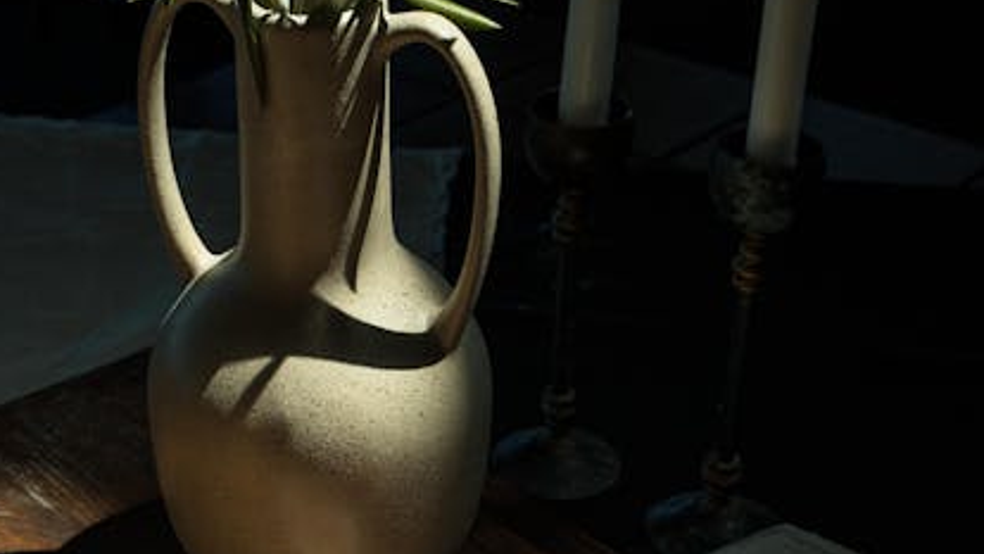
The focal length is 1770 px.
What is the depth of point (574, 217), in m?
1.12
